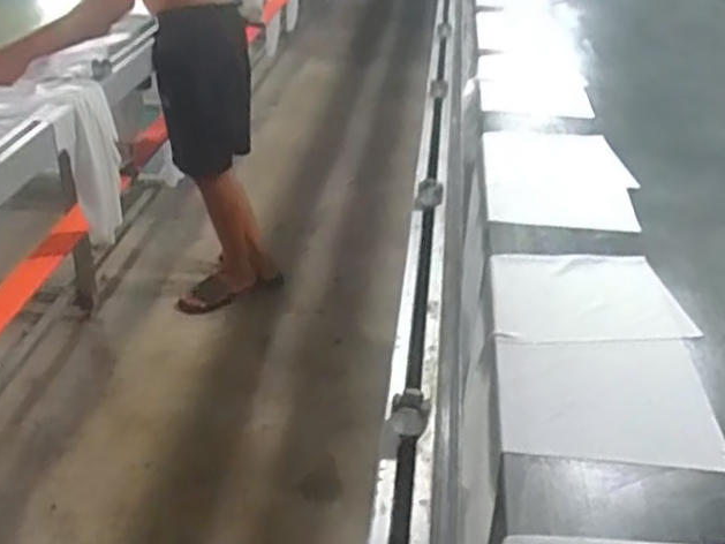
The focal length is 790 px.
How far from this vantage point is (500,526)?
73.6cm

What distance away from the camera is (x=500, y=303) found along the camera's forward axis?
1055 mm

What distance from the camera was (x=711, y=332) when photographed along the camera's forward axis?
1001 millimetres

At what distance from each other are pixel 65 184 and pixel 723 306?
1289 mm

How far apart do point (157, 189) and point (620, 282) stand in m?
1.95

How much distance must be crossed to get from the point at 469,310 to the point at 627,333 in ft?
0.65

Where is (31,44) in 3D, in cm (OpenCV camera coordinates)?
(-70.8, -48.7, 168.7)

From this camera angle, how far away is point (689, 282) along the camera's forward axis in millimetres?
1098

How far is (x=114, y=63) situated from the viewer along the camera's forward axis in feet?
5.94

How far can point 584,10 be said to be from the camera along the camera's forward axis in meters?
2.46

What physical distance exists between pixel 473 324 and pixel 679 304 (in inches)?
10.74

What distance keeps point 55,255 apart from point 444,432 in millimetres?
1194

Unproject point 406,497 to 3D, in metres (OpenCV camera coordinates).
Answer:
(0.039, 0.200, 0.703)

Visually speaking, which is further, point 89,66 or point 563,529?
point 89,66

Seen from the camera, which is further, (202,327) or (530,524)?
(202,327)

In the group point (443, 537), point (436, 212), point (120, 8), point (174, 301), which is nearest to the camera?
point (443, 537)

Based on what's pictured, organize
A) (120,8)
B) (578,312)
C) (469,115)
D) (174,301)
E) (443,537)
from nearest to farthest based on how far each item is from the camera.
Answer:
(443,537)
(578,312)
(469,115)
(120,8)
(174,301)

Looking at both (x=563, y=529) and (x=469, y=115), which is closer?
(x=563, y=529)

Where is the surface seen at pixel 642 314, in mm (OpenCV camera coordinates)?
(359, 54, 1021)

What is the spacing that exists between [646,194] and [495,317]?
0.54 m

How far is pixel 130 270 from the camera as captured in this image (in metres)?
2.70

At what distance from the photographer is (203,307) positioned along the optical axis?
111.09 inches

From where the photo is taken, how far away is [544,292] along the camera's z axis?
1.08 m
